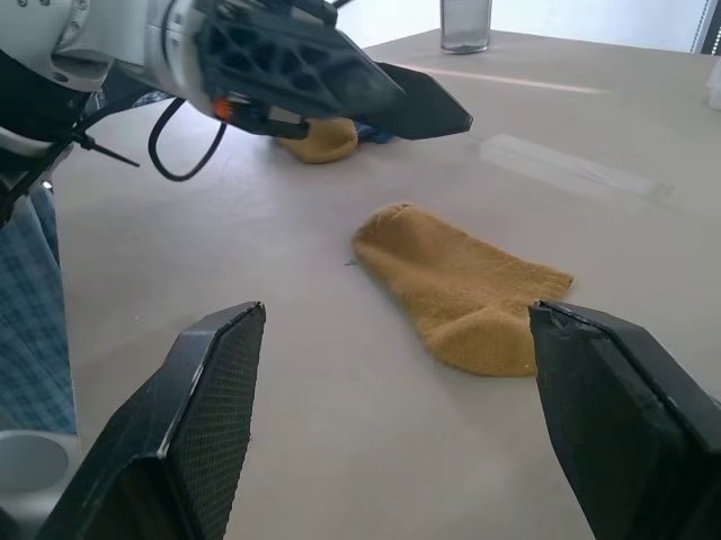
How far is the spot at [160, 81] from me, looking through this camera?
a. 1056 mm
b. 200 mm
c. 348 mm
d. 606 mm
b. 200 mm
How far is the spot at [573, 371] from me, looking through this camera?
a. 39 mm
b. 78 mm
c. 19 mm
b. 78 mm
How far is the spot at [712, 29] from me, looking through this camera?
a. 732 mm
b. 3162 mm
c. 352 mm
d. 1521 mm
a. 732 mm
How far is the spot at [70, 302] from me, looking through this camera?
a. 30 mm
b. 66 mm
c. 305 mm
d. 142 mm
c. 305 mm
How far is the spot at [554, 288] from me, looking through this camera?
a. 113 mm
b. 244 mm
b. 244 mm
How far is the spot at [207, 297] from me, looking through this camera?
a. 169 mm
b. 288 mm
b. 288 mm
